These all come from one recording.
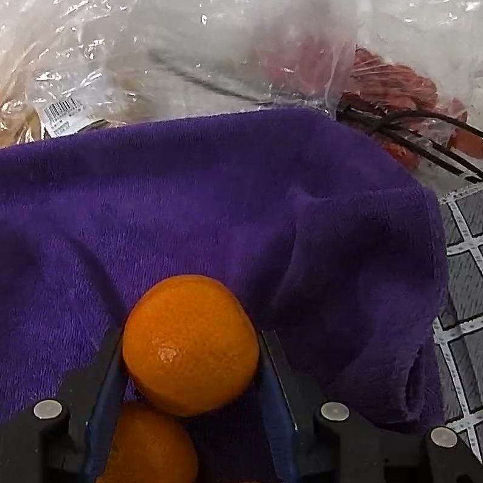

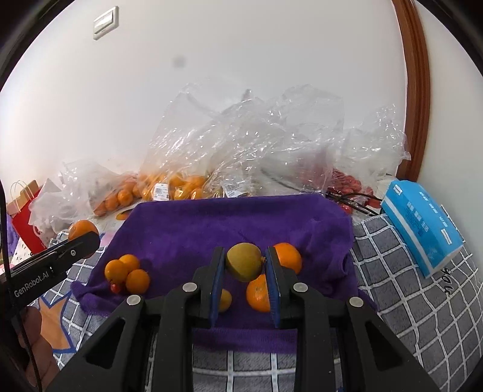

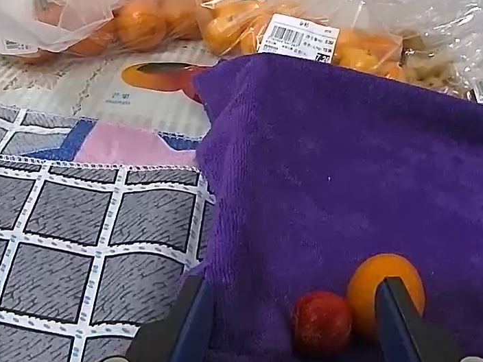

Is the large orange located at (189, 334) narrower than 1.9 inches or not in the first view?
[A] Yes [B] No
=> A
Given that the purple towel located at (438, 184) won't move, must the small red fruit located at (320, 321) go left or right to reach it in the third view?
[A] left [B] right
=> B
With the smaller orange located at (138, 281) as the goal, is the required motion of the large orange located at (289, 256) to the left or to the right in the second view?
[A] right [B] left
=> B
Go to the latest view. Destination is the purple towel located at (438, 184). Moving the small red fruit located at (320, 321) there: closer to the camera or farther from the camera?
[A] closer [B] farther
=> B
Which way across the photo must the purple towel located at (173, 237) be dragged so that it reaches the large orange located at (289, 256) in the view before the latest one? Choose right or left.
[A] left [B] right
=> B
